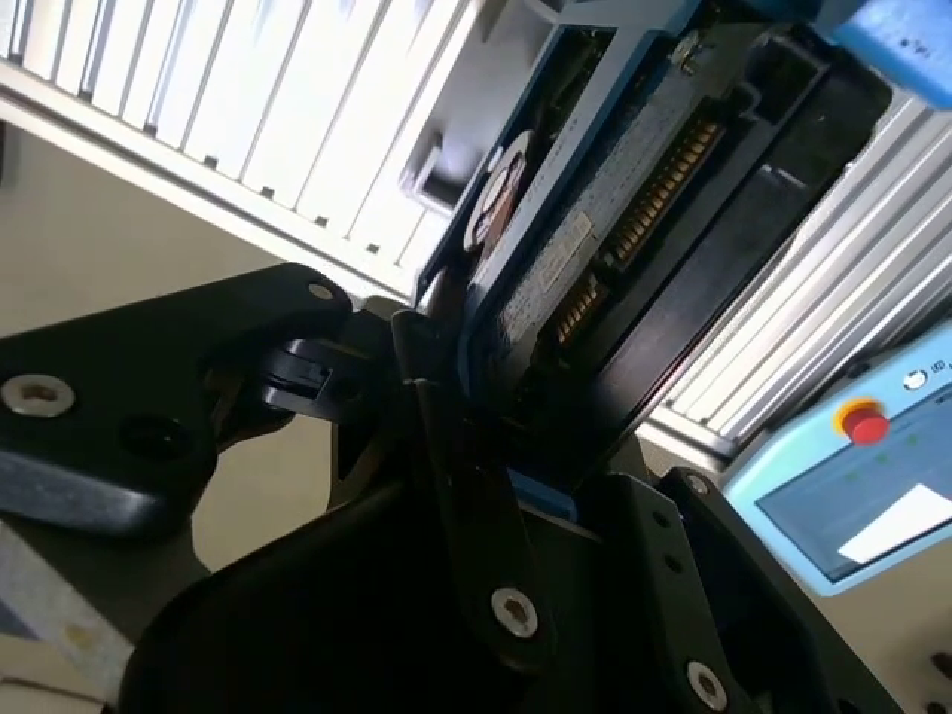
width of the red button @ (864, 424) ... 1 inch
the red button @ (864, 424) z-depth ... 18 inches
